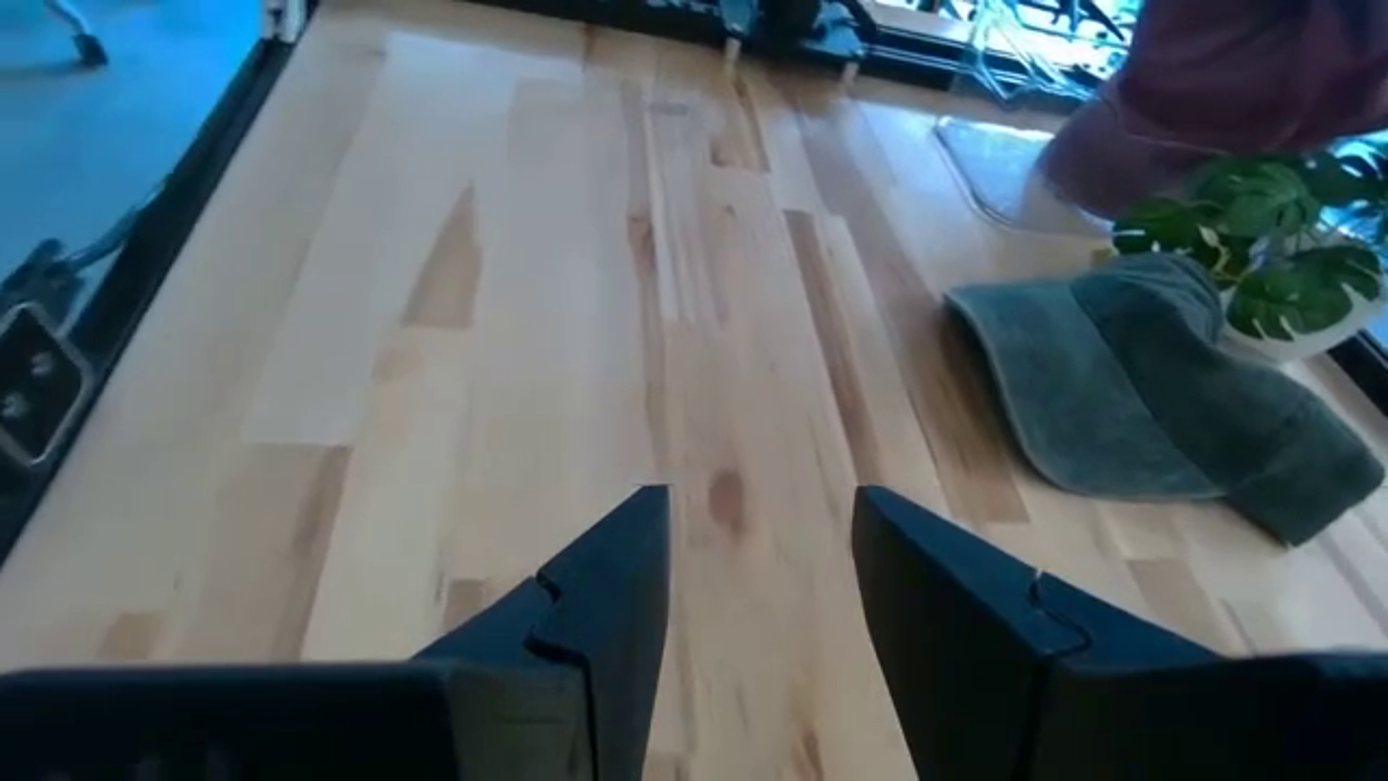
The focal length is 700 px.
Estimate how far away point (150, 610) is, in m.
0.233
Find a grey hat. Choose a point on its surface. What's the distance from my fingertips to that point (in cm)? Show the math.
Where the fingertips would meet: at (770, 513), depth: about 10.9 cm
Grey hat: at (1154, 419), depth: about 35.9 cm
Forward = object depth - fingertip depth = 35.9 - 10.9 = 25.0 cm
Right of the fingertips: about 22.3 cm
Down from the fingertips: about -0.5 cm
Straight-line distance = sqrt(forward^2 + right^2 + down^2) = sqrt(25.0^2 + 22.3^2 + (-0.5)^2) = 33.5 cm
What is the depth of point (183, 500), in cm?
25.9
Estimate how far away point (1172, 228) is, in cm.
44.2
